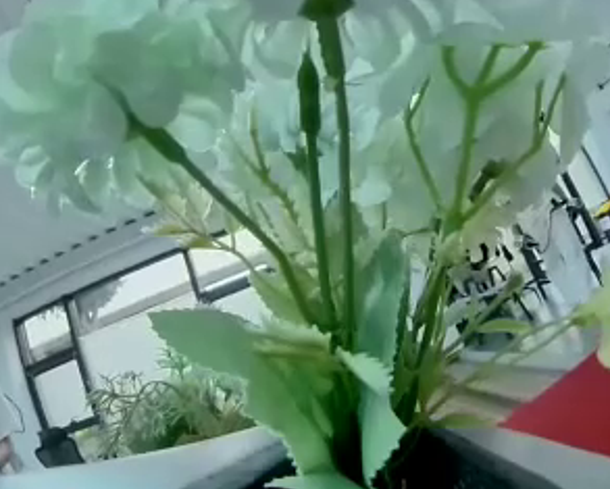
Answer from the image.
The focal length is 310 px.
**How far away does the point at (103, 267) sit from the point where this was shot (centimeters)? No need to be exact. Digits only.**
374

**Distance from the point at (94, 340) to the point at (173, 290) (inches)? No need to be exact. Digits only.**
47

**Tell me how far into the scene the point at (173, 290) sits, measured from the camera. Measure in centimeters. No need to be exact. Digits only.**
369

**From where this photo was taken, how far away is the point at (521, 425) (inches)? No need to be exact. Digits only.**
15

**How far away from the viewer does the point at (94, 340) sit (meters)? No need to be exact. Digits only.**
3.53

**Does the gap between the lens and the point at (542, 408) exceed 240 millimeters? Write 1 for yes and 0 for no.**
1

